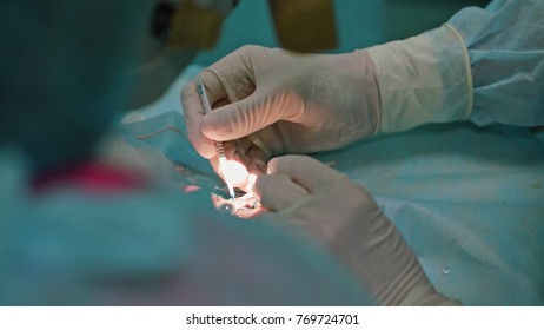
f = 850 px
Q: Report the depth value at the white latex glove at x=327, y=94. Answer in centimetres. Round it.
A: 71 cm
